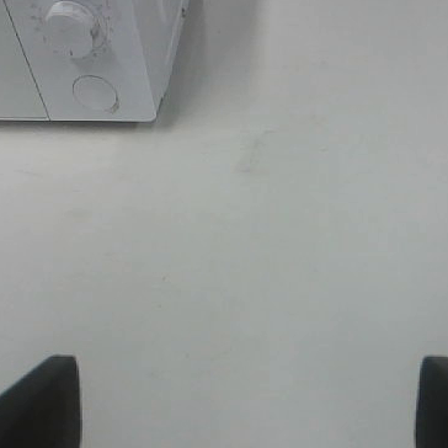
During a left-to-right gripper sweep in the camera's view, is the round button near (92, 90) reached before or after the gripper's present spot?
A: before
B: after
A: before
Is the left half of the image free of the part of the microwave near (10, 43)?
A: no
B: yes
A: no
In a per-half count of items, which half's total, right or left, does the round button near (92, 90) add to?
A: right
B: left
B: left
